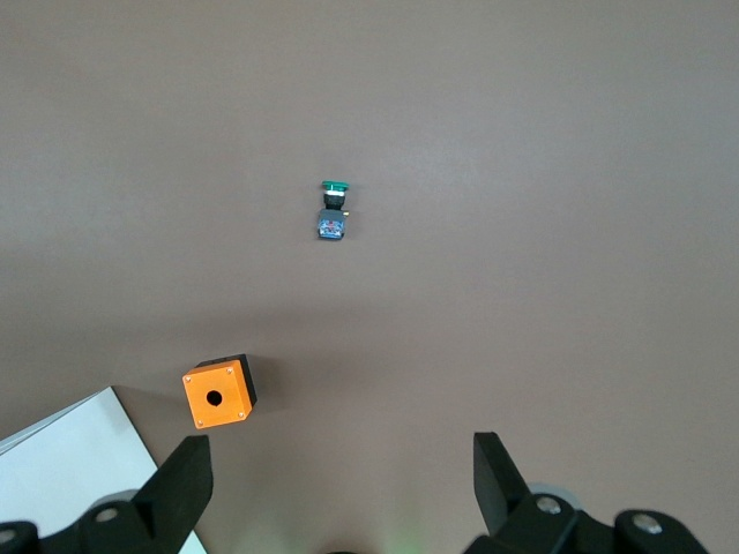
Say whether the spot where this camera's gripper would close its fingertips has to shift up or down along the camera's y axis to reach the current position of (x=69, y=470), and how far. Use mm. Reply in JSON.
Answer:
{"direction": "down", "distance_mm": 169}

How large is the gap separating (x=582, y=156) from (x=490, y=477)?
2.000 feet

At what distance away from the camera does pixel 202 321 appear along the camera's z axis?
2.165 ft

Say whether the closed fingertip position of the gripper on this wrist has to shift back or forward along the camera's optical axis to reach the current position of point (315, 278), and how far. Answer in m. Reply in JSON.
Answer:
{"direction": "forward", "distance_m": 0.488}

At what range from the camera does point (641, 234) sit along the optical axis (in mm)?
640

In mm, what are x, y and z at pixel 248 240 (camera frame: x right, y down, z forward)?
(-178, -55, 645)

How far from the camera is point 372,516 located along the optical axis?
69.9cm

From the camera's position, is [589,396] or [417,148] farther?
[589,396]

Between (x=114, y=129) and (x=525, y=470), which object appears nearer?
(x=114, y=129)

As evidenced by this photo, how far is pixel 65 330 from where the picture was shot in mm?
661

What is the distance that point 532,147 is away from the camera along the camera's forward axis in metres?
0.626

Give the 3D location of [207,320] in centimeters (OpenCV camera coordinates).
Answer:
(-24.4, 6.1, 66.0)

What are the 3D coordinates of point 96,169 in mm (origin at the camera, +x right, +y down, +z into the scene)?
(-394, -157, 633)

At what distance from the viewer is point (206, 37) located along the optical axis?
609mm

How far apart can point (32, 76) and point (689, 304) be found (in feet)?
3.261

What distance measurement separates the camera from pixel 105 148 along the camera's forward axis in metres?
0.629

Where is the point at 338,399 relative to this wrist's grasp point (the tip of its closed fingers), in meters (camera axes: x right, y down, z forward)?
(-0.039, 0.123, 0.511)

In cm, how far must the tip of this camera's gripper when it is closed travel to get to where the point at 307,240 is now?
50.1

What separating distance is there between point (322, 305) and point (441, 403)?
0.233m

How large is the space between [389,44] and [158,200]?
1.285 ft

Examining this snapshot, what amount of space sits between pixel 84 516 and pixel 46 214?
27.10 inches

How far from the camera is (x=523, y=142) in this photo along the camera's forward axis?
0.625 m

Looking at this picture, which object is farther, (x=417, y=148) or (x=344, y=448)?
(x=344, y=448)

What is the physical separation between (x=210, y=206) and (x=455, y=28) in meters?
0.420

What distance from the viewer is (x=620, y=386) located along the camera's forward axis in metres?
0.670
